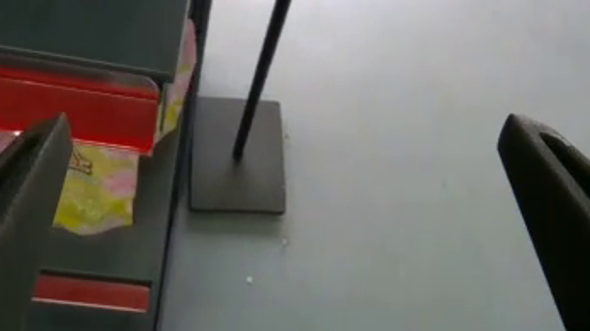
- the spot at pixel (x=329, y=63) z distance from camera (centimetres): 149
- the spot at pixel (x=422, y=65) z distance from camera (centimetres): 156
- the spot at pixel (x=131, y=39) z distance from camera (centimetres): 28
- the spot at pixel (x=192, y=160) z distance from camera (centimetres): 123
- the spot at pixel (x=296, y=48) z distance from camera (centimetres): 148
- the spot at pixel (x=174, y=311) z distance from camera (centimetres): 113
